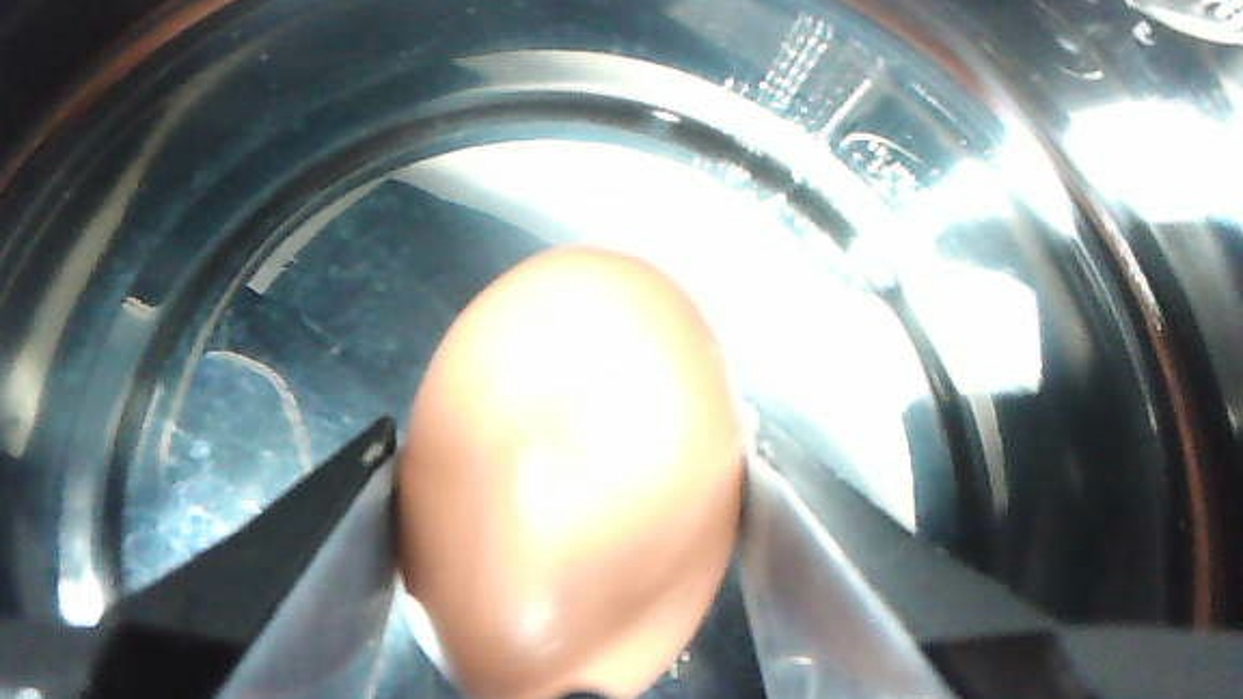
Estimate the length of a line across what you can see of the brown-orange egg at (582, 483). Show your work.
Actual size ≈ 4.2 cm
Opposite edges: (398, 489), (743, 479)
Size in the image = sqrt((743 - 398)^2 + (489 - 479)^2) = 345 px
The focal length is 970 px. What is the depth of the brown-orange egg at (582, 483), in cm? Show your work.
Distance = focal length * actual size / size in the image = 970 * 4.2 / 345 = 11.8 cm
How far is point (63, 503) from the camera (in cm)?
15.7
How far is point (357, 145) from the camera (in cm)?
17.2
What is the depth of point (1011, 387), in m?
0.15
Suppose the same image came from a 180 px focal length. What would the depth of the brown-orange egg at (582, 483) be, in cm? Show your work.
Distance = focal length * actual size / size in the image = 180 * 4.2 / 345 = 2.2 cm
